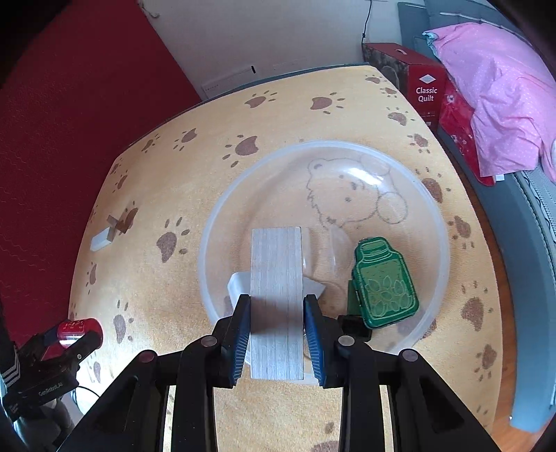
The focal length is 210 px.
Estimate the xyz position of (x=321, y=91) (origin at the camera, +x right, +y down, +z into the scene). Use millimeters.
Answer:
(73, -268, 301)

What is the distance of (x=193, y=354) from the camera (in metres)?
0.068

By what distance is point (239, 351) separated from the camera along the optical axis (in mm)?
84

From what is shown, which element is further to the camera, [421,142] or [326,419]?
[421,142]

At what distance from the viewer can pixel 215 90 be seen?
122.3 cm

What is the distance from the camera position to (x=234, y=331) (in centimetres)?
8.7

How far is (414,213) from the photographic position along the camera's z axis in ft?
0.596

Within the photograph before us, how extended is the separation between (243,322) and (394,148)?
0.253 m

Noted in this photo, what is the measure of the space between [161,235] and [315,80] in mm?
394

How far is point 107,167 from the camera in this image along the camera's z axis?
0.507 metres

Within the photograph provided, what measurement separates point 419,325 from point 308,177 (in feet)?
0.616

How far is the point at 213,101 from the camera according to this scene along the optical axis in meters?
0.398

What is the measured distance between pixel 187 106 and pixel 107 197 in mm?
1029

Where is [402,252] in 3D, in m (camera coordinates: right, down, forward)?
(0.114, 0.007, 0.175)

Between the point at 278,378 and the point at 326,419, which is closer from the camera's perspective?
the point at 278,378

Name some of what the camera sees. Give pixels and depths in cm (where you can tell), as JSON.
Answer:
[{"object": "clear plastic bowl", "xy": [431, 223]}, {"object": "red box", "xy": [422, 83]}, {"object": "green jar-shaped tin", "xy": [384, 283], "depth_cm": 13.5}, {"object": "pink quilt", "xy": [504, 97]}, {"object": "pale grey block", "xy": [277, 296], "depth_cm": 12.0}, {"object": "white block", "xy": [238, 283], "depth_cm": 18.0}]

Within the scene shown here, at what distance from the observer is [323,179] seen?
0.748ft

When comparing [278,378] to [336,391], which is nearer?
[278,378]
